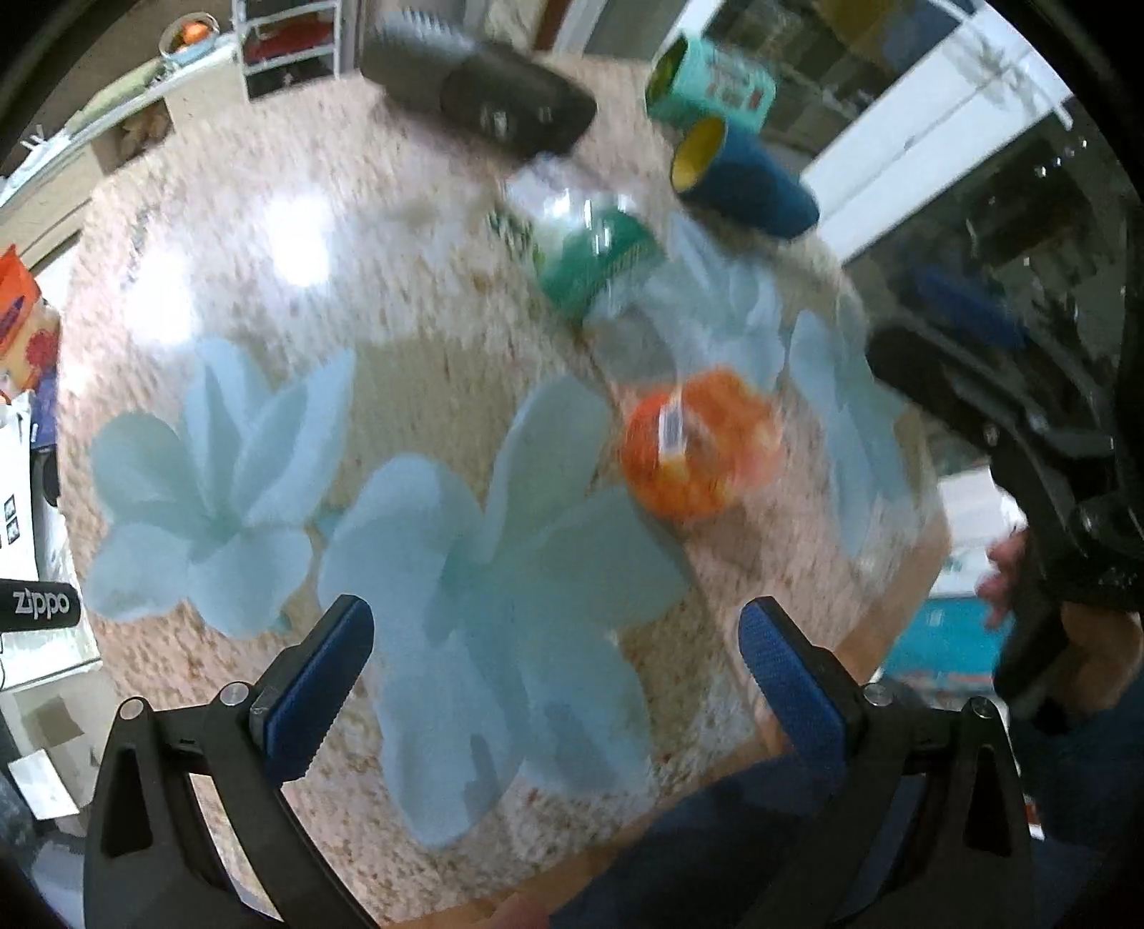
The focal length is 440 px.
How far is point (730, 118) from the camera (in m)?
0.276
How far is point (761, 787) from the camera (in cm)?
19.3
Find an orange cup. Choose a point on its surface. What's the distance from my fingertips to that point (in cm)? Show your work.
Where the fingertips would meet: at (561, 588), depth ~ 13.1 cm
Orange cup: at (697, 446), depth ~ 18.0 cm
Ahead = object depth - fingertip depth = 18.0 - 13.1 = 4.9 cm
Right of the fingertips ~ 5.7 cm
Down from the fingertips ~ -4.7 cm
Distance = sqrt(ahead**2 + right**2 + down**2) = sqrt(4.9**2 + 5.7**2 + (-4.7)**2) = 8.9 cm
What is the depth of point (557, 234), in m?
0.184
